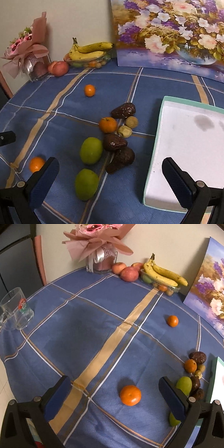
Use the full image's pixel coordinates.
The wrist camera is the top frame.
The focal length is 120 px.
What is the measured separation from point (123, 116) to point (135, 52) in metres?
0.29

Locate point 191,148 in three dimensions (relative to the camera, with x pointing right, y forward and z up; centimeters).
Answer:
(15.4, 18.9, -6.7)

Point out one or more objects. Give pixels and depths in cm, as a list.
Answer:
- flower painting (182, 31): 29.7 cm

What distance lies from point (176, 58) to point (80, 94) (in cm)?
35.8

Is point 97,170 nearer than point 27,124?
Yes

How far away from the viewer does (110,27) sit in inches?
17.33

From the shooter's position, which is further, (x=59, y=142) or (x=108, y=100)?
(x=108, y=100)

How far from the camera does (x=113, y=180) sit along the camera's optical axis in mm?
180

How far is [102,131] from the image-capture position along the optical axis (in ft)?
0.81

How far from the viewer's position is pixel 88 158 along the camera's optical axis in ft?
0.62

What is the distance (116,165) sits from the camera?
0.18 m

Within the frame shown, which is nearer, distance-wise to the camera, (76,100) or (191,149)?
(191,149)

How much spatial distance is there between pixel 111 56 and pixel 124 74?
0.16m

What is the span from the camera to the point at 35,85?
0.51m

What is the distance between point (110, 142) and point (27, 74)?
0.54 m

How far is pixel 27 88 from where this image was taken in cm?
51.9

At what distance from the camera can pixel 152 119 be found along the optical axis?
258 mm

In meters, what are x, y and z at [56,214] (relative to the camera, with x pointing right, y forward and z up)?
(-0.099, 0.137, -0.177)
